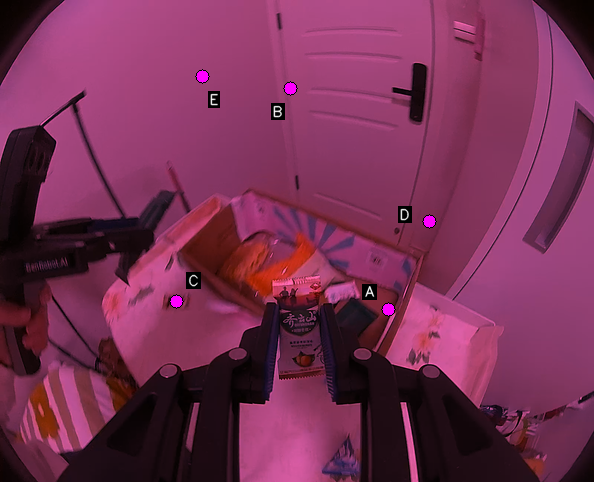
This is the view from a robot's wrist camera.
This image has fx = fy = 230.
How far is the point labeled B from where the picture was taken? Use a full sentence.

The scene depth at the point labeled B is 99.3 cm.

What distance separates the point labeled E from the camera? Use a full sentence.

From the viewpoint of this photo, the point labeled E is 67.4 cm away.

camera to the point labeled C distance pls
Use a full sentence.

From the lens, the point labeled C is about 36.6 cm away.

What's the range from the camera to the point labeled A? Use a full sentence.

The point labeled A appears at a camera distance of 31.7 cm.

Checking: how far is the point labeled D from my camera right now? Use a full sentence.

Seen from the camera, the point labeled D lies at a depth of 108.0 cm.

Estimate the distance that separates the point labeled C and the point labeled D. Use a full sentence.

Measured in 3D, the distance from the point labeled C to the point labeled D is 120.3 cm.

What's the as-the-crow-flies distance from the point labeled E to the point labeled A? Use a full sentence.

The point labeled A lies at a distance from the point labeled E of about 104.5 cm.

